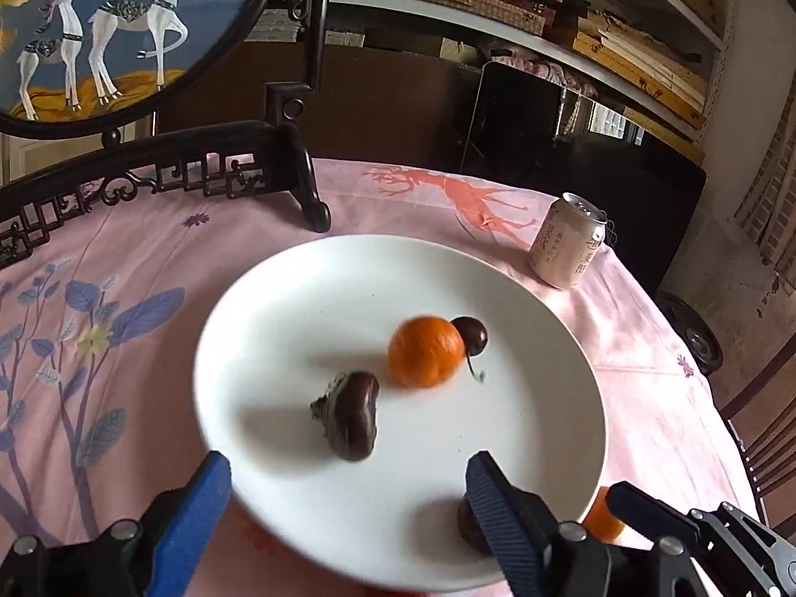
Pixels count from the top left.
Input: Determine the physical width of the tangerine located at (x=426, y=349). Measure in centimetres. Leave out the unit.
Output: 4.6
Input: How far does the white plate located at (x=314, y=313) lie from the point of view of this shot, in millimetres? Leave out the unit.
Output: 265
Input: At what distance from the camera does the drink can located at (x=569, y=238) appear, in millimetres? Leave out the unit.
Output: 308
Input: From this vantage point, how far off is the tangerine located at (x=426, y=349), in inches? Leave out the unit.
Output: 8.1
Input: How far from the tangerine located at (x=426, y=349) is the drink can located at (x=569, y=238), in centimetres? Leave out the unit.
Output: 22.7
